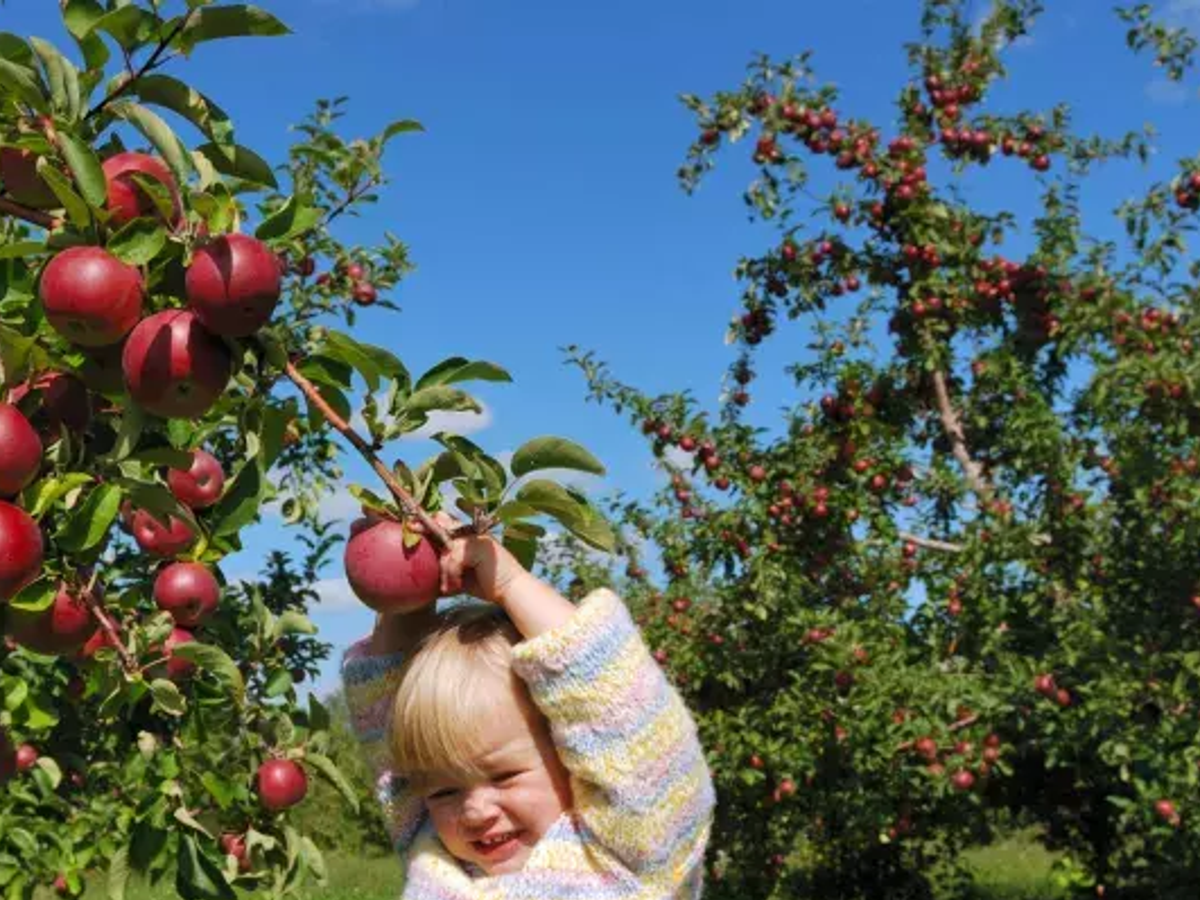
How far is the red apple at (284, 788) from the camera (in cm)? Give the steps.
Edges: (279, 756), (279, 813)
True size ≈ 7.8 cm
Size in the image = 813 - 756 = 57 px
Focal length ≈ 1420 px
Depth = focal length * true size / size in the image = 1420 * 7.8 / 57 = 194.3 cm
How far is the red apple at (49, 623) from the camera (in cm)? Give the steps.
Edges: (10, 622), (98, 622)
True size ≈ 9.3 cm
Size in the image = 98 - 10 = 88 px
Depth = focal length * true size / size in the image = 1420 * 9.3 / 88 = 150.1 cm
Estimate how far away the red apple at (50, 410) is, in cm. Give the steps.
Edges: (8, 401), (91, 401)
True size ≈ 8.6 cm
Size in the image = 91 - 8 = 83 px
Depth = focal length * true size / size in the image = 1420 * 8.6 / 83 = 147.1 cm
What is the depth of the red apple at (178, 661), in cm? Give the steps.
Edges: (177, 626), (180, 680)
True size ≈ 6.4 cm
Size in the image = sqrt((180 - 177)^2 + (680 - 626)^2) = 54 px
Depth = focal length * true size / size in the image = 1420 * 6.4 / 54 = 168.3 cm
